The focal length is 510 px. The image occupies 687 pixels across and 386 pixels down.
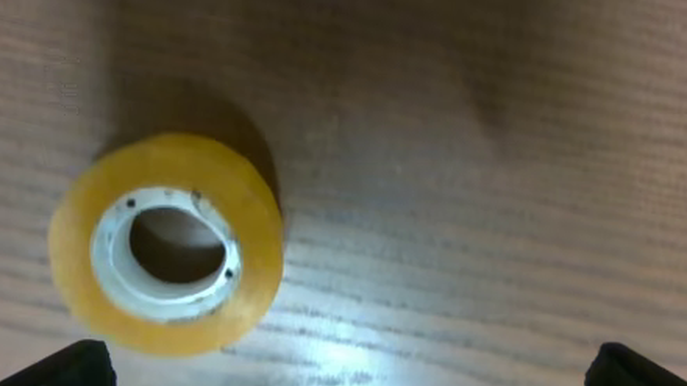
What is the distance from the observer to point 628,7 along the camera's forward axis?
0.134 metres

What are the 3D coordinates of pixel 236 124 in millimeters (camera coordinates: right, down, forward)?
(-28, -18, 133)

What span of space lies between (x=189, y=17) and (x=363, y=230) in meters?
0.072

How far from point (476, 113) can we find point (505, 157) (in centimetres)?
1.5

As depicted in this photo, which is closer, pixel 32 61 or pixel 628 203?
pixel 32 61

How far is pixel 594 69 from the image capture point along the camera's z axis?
13.7 cm

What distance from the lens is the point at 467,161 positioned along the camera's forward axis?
141mm

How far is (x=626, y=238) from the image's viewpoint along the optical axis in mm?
151

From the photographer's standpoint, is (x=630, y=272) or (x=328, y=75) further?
(x=630, y=272)

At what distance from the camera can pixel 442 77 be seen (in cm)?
13.4

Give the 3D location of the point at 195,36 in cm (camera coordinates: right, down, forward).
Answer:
(-3.7, -3.9, 12.7)

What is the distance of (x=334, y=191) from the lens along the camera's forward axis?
0.140 m

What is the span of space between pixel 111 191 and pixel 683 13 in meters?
0.155

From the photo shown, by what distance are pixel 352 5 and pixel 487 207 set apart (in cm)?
6.7

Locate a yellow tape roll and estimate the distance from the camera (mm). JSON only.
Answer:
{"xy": [166, 244], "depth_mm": 139}

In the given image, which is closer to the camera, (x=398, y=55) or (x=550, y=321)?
(x=398, y=55)

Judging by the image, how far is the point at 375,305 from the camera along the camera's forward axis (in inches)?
5.89

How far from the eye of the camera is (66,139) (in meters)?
0.130
